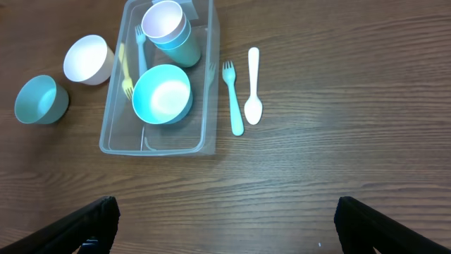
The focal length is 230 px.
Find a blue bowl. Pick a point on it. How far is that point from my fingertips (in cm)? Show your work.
Where the fingertips would meet: pixel (223, 210), depth ≈ 9.5 cm
Blue bowl: pixel (162, 99), depth ≈ 46.6 cm
Forward = object depth - fingertip depth = 46.6 - 9.5 = 37.1 cm
Right of the fingertips ≈ -12.4 cm
Down from the fingertips ≈ -8.8 cm
Distance = √(forward² + right² + down²) = √(37.1² + (-12.4)² + (-8.8)²) = 40.1 cm
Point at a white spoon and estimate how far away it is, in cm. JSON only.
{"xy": [252, 106], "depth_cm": 42.6}
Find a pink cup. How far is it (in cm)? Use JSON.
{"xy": [163, 22], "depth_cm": 39.2}
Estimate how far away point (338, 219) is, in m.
0.09
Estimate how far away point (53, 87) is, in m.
0.56
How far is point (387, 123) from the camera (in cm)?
36.2
